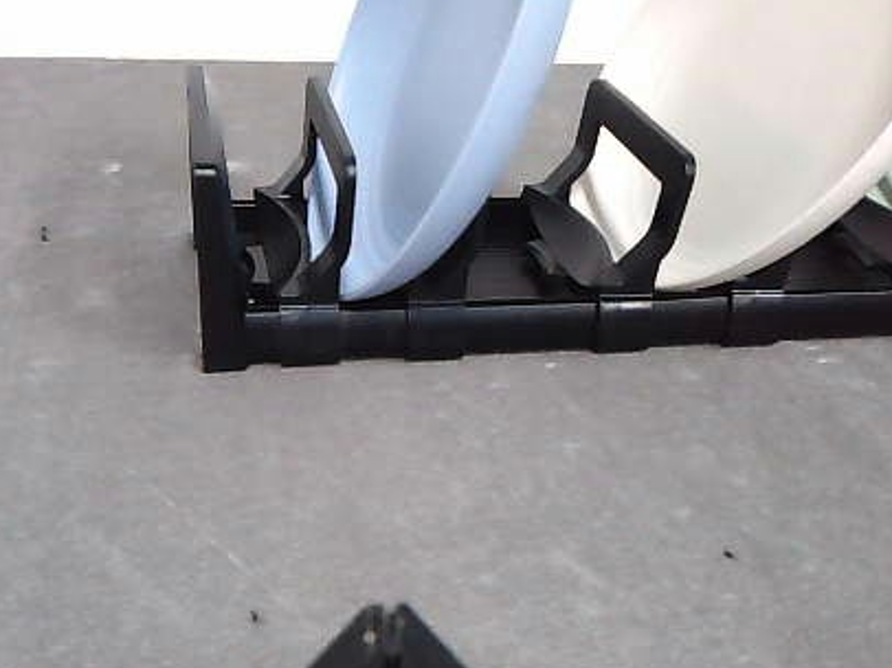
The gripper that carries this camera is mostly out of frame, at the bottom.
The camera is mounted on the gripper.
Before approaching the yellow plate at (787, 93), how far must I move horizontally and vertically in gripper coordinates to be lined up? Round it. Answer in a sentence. The in-plane displacement from the gripper axis to the yellow plate at (787, 93) amounts to 0.17 meters to the right and 0.06 meters up.
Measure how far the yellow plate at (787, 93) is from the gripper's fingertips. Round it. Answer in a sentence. From the end effector fingertips to the yellow plate at (787, 93) it is 0.37 meters.
